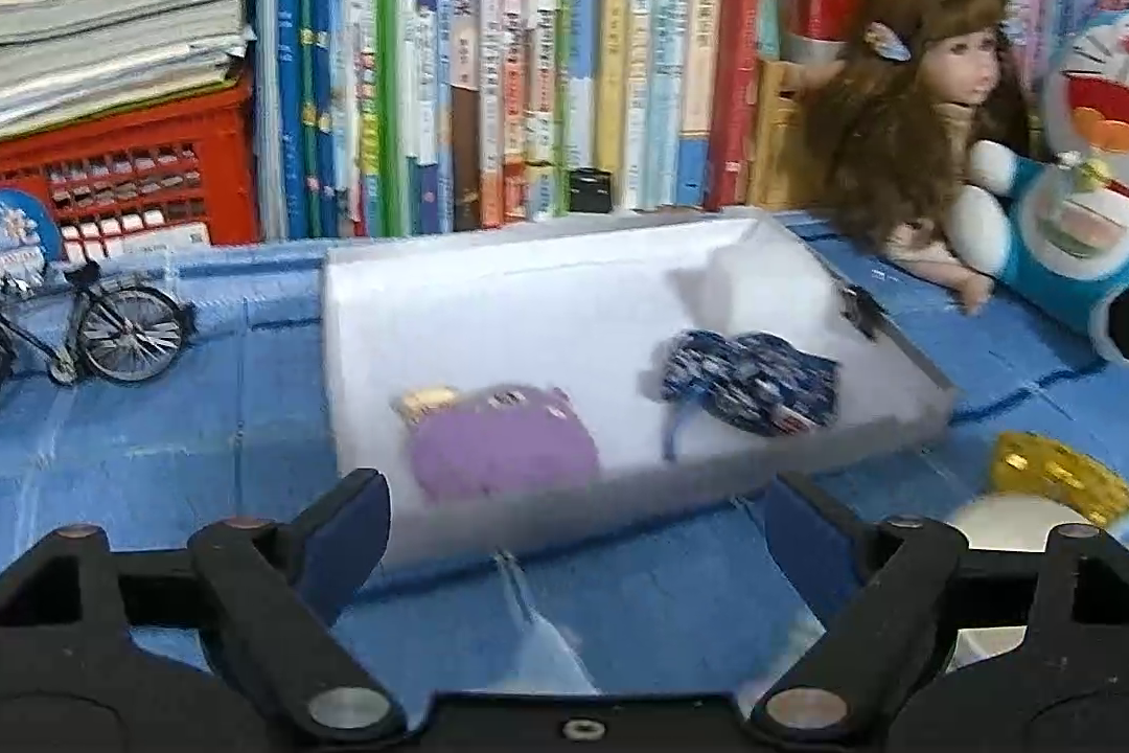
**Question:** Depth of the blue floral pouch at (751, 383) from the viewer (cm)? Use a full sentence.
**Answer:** The range from the camera to the blue floral pouch at (751, 383) is 37.0 cm.

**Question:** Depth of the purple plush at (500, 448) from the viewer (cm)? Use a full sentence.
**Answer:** The range from the camera to the purple plush at (500, 448) is 31.5 cm.

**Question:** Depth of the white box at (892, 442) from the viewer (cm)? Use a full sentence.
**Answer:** The range from the camera to the white box at (892, 442) is 36.0 cm.

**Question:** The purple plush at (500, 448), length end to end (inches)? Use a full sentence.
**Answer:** The length of the purple plush at (500, 448) is about 3.0 in.

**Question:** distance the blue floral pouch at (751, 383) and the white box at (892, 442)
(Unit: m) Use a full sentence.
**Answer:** The direct distance between the blue floral pouch at (751, 383) and the white box at (892, 442) works out to 0.078 m.

